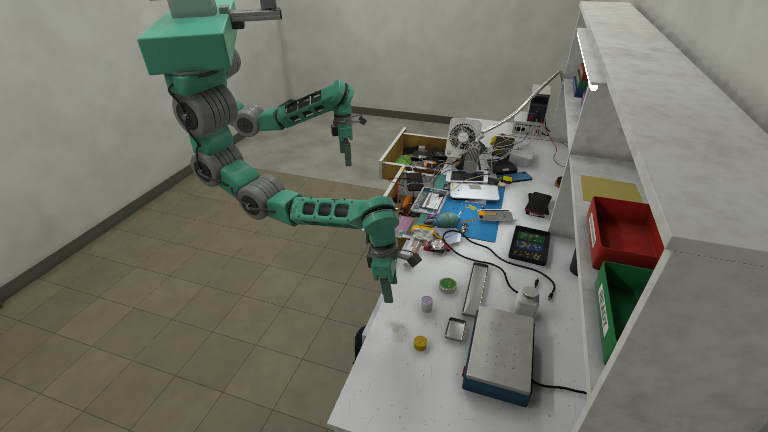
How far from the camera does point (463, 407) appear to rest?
921 mm

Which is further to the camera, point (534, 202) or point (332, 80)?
point (332, 80)

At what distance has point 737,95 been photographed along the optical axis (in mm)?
742

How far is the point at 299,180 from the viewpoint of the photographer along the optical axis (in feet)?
10.773

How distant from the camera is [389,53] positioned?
399.5 centimetres

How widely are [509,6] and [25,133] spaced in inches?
139.56

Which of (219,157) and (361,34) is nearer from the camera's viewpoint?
(219,157)

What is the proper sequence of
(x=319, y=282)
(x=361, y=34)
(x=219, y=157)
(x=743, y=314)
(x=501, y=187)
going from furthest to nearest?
(x=361, y=34) → (x=319, y=282) → (x=501, y=187) → (x=219, y=157) → (x=743, y=314)

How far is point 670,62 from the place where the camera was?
92.2 centimetres

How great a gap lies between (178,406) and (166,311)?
604mm

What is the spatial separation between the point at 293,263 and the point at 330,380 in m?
0.848

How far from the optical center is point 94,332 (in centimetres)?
205.3

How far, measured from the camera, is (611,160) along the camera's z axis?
121.4 cm

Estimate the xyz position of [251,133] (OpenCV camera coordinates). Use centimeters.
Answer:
(-49.6, -30.9, 150.3)

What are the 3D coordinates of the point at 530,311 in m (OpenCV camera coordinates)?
(0.400, 0.261, 1.099)

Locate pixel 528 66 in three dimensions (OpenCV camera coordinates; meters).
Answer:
(1.313, -1.359, 3.653)

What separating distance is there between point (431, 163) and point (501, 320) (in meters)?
1.131

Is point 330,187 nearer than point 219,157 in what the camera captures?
No

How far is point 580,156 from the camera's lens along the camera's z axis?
4.063 ft

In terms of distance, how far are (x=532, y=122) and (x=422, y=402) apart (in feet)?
5.332

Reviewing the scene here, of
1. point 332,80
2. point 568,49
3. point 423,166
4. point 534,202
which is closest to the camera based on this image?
point 534,202

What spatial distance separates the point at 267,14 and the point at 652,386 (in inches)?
47.64

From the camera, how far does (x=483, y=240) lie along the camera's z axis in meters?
1.410
